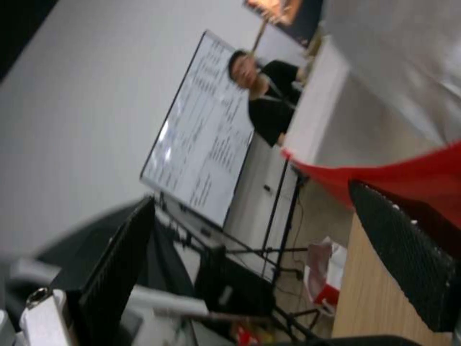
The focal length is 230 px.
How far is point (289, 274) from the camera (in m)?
2.326
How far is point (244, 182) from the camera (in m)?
2.626
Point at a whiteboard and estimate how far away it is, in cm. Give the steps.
Position in the image: (197, 155)
Edge pixels: (169, 109), (249, 145)
Apparent size = √((249 - 169)² + (145 - 109)²) = 88 px
Real size ≈ 87.1 cm
Distance from the camera = focal length · real size / apparent size = 230 · 87.1 / 88 = 227.6 cm
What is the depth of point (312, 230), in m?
2.183
